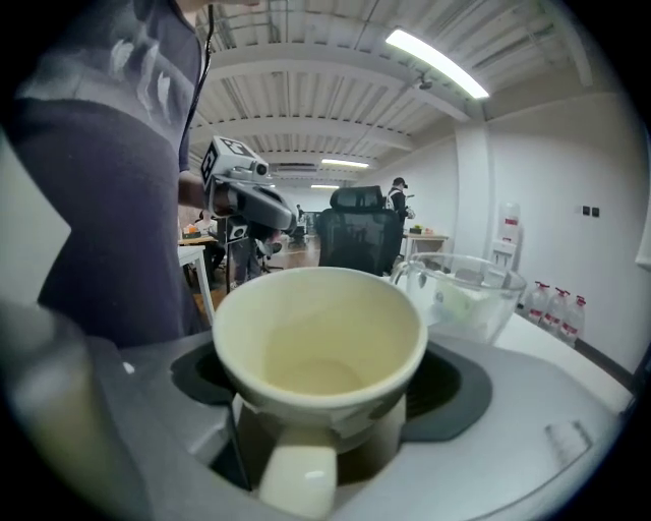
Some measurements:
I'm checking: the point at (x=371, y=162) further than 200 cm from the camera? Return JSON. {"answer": true}
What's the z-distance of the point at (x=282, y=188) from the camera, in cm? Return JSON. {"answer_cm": 460}
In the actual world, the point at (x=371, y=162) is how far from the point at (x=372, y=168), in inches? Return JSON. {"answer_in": 8}
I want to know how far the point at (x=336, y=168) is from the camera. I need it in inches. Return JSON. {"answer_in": 171}
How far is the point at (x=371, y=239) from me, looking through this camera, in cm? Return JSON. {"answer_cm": 88}
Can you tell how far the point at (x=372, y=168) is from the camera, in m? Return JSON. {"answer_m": 4.24}
